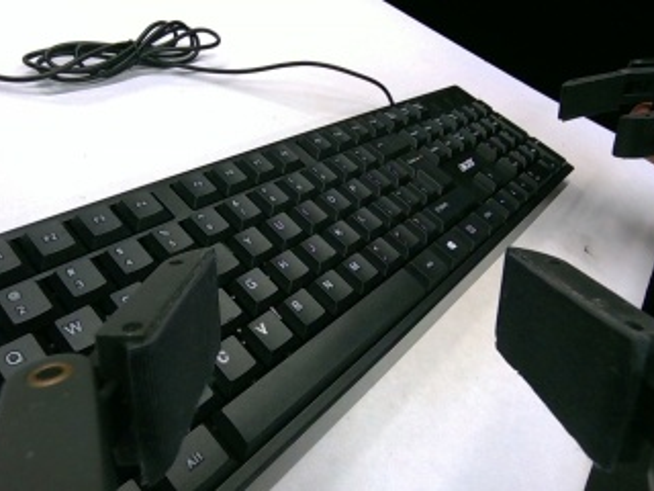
Prompt: i need the depth for point column 460, row 342
Response: Around 221 mm.

Prompt: Does point column 139, row 107 appear deeper in the image than point column 164, row 289?
Response: yes

Prompt: Guess how far point column 563, row 346 is from the lens.
Response: Somewhere near 77 mm.

Prompt: How far does point column 72, row 48 lie from the point of view of this shot?
Response: It's about 276 mm away.

